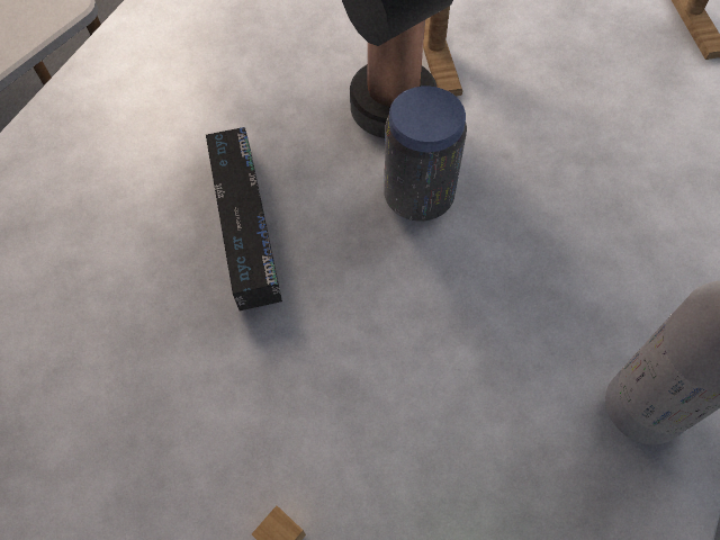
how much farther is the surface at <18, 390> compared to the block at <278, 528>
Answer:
3.7 inches
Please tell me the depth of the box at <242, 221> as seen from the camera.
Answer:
28.2 inches
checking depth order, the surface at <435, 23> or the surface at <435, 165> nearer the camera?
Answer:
The surface at <435, 165>
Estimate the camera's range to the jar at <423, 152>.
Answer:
25.8 inches
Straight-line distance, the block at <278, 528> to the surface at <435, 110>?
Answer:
16.0 inches
